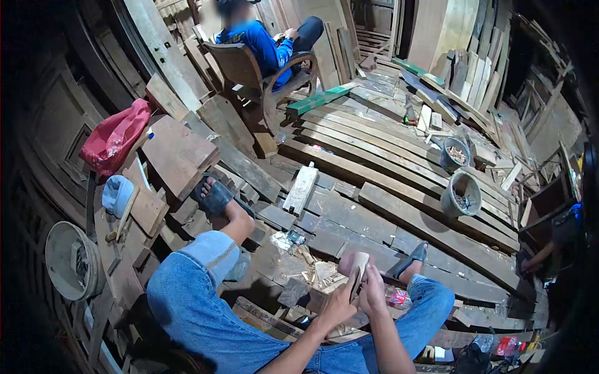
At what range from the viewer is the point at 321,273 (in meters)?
0.989

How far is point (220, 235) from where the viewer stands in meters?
0.471

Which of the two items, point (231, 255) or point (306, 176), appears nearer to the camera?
point (231, 255)

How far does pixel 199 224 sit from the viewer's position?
63.5cm

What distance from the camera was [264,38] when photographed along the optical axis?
2.525 ft

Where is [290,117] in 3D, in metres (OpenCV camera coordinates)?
(-0.102, -0.538, 1.454)

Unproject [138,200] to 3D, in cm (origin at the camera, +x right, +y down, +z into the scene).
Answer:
(-57.0, 5.2, 47.9)

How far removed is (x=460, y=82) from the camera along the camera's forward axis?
1373 mm

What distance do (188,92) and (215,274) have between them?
110.5 centimetres

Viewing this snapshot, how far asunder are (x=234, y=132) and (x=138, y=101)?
67.8 centimetres

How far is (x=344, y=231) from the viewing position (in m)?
1.096

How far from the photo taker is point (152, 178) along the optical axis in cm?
67.7

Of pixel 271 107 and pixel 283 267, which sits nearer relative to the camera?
pixel 283 267

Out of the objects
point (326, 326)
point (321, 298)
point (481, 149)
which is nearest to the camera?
point (326, 326)

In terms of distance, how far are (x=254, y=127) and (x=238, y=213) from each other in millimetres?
986

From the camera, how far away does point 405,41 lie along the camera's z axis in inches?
68.23

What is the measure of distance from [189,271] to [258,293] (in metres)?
1.331

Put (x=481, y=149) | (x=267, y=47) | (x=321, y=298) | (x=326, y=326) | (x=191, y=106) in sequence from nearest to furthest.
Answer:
(x=326, y=326)
(x=321, y=298)
(x=267, y=47)
(x=191, y=106)
(x=481, y=149)

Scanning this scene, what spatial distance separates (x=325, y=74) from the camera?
1496 millimetres

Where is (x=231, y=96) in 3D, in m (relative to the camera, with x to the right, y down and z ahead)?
(-0.574, -0.706, 1.319)

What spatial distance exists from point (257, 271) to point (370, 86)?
1.937 m

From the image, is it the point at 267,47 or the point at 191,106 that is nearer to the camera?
the point at 267,47

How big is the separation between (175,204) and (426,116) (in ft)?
6.411
